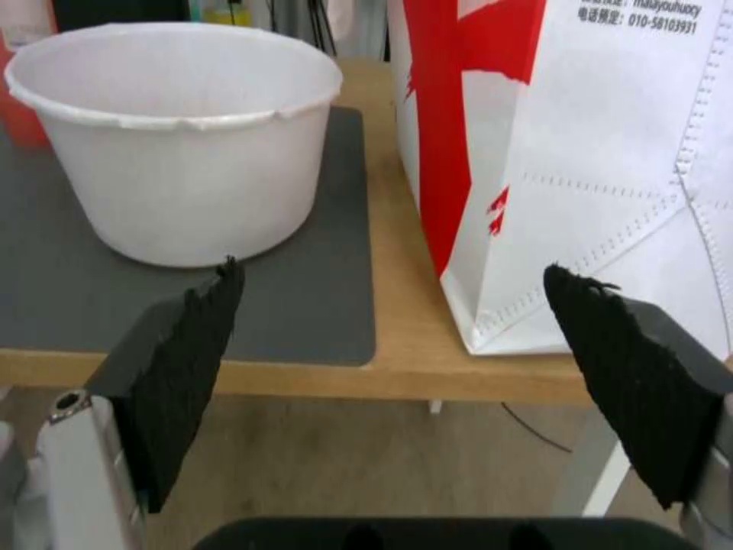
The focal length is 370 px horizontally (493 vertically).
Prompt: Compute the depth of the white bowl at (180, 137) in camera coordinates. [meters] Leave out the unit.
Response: 0.216

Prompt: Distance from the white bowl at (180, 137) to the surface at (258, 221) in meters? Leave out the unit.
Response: 0.072

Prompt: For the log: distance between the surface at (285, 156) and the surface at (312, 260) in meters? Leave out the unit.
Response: 0.071

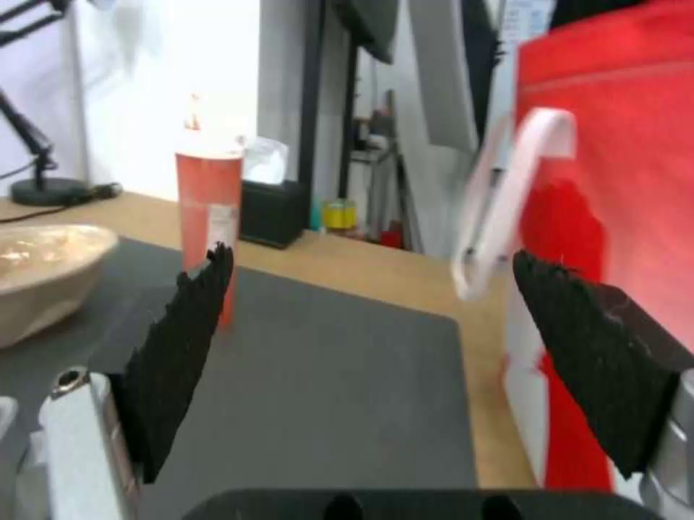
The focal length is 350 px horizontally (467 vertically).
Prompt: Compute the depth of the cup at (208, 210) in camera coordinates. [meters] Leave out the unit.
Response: 0.413

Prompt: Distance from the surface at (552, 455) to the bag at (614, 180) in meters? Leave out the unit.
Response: 0.147

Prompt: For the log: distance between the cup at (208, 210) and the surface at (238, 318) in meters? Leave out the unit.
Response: 0.140

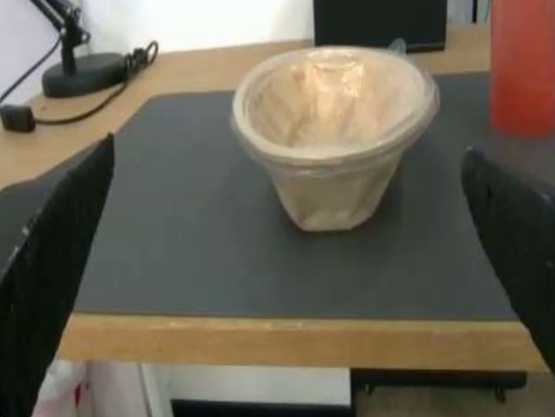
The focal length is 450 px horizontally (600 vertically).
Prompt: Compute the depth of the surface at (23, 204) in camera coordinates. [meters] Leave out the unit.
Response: 0.091

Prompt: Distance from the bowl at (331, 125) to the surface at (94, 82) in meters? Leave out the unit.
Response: 0.458

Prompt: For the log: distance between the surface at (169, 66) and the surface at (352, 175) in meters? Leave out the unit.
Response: 0.589

